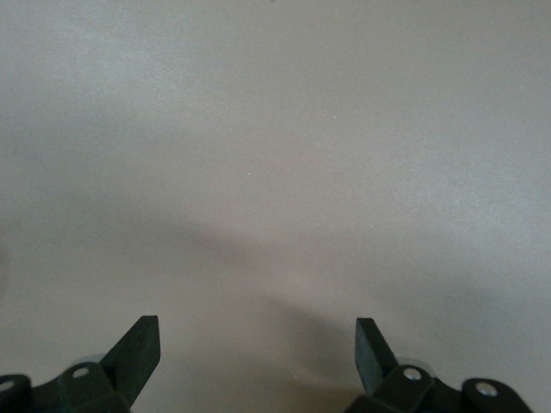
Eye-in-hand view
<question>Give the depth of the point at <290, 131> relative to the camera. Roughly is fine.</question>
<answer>approx. 24 cm</answer>
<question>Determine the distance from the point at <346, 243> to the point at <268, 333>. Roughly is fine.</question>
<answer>approx. 9 cm</answer>
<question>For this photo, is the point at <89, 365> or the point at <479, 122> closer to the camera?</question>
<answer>the point at <89, 365></answer>
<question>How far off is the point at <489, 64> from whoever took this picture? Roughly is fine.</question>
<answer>approx. 23 cm</answer>
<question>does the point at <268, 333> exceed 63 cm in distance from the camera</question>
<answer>no</answer>
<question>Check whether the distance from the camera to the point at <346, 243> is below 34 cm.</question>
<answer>yes</answer>
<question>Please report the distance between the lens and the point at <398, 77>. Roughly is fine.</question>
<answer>approx. 23 cm</answer>
